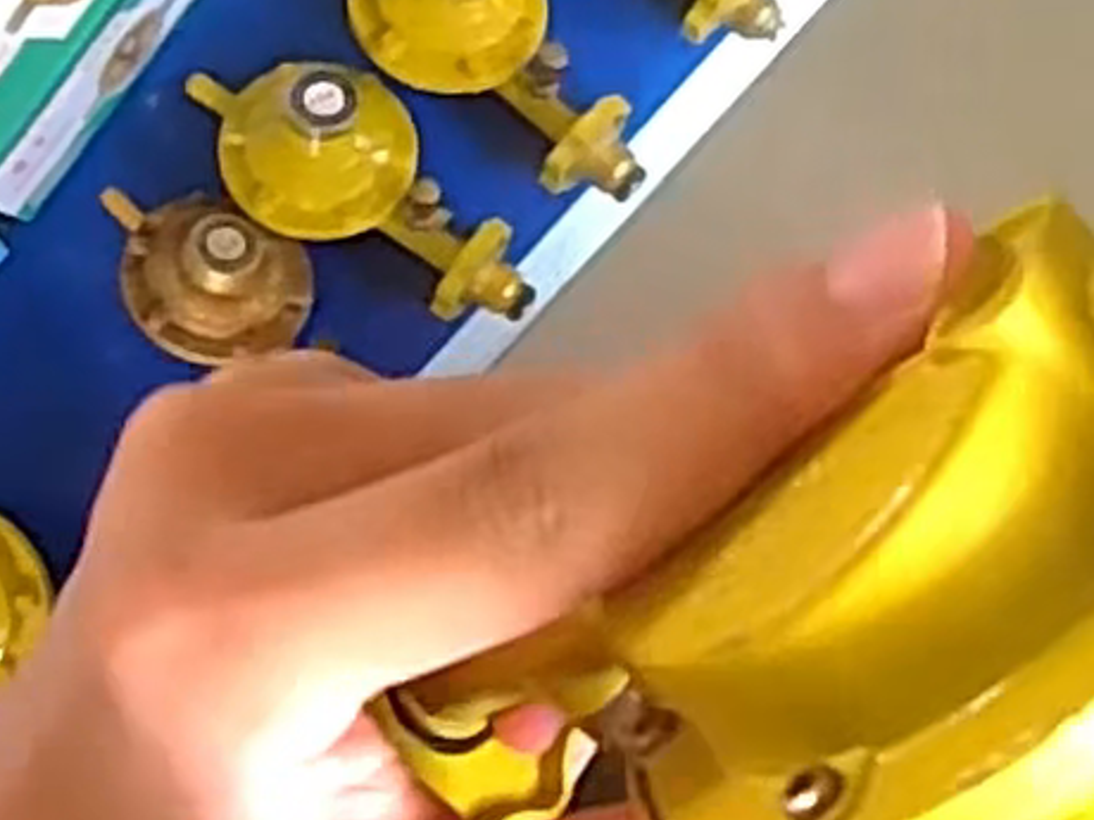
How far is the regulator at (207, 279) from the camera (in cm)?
71.5
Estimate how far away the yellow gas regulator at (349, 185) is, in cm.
69.8
